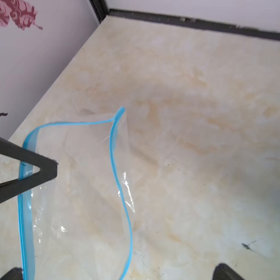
Centering the tool tip on the stiffer blue zipper at [131, 244] calls for a sideways translation of 0.9in right.
